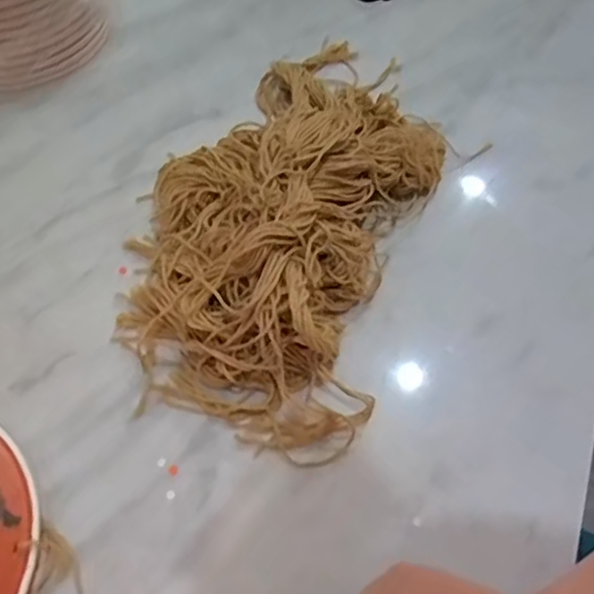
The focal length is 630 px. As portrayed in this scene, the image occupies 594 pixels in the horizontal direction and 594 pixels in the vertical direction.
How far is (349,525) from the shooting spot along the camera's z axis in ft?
1.141

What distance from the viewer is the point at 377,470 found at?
36.0 cm

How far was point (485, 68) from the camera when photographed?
551 mm

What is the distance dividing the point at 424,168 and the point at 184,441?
0.240 meters

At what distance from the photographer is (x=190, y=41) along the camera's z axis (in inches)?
21.33

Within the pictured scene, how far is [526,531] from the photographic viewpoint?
0.341 meters

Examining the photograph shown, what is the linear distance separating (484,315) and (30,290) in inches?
11.63

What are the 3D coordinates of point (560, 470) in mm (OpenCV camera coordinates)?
(149, 98, 355)

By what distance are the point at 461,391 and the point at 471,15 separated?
36.7 centimetres

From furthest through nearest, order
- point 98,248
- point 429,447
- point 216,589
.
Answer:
point 98,248, point 429,447, point 216,589

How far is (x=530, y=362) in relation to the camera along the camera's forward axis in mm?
394

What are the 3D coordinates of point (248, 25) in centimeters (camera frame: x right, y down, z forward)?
(-4.3, -24.2, 55.1)

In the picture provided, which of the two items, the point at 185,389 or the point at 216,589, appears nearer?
the point at 216,589

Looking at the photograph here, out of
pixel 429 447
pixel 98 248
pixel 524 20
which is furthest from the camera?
pixel 524 20

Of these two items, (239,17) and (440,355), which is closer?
(440,355)

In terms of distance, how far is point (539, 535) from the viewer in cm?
33.9

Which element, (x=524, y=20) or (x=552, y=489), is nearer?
(x=552, y=489)

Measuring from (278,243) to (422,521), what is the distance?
171 mm

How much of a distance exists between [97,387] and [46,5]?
10.58 inches

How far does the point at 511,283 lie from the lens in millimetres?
427

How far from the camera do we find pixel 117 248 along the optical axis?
1.389ft

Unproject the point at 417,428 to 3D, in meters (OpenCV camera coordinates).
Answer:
(0.072, 0.078, 0.373)
